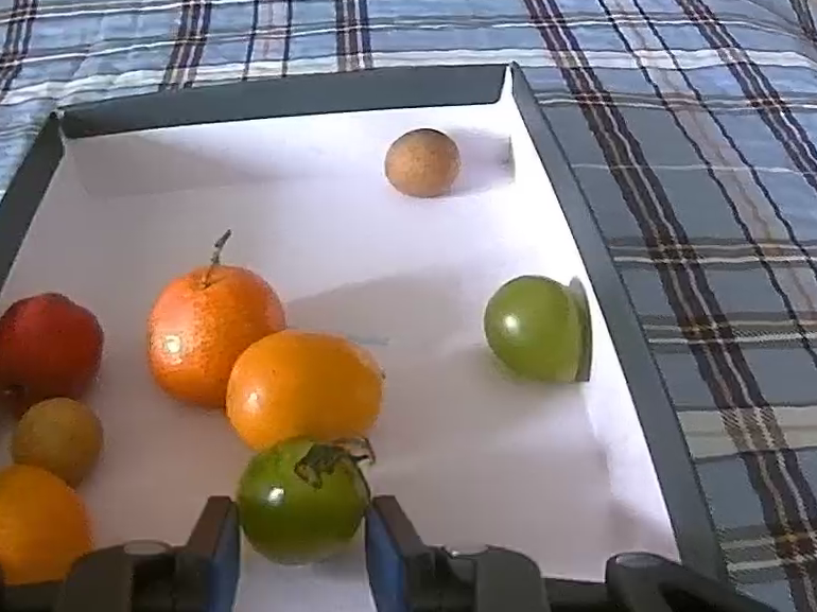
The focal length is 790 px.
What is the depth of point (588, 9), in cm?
37.6
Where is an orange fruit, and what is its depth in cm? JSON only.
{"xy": [316, 385], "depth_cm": 18.0}
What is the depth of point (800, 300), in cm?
22.4
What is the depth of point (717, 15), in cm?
36.0
